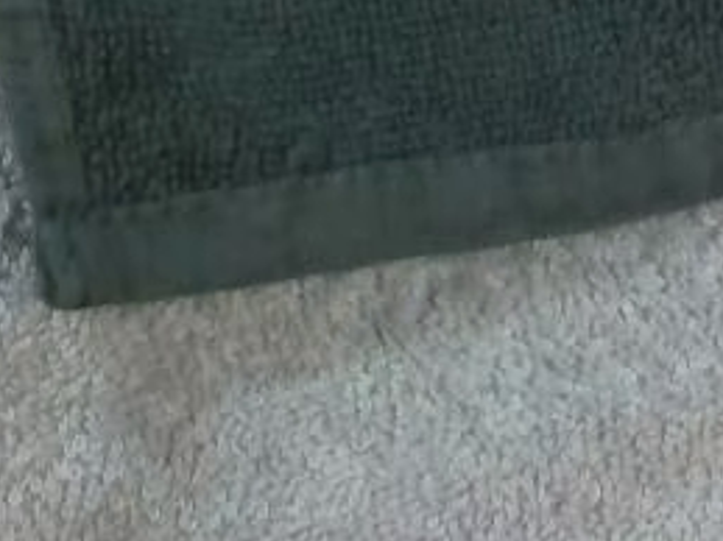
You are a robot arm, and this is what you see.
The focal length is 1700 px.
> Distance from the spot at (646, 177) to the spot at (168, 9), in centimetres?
7.2
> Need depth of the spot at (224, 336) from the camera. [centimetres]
22.7
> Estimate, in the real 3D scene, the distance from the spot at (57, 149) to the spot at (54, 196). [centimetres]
0.6
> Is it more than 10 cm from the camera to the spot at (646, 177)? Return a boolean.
True
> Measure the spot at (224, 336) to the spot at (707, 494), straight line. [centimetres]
7.5
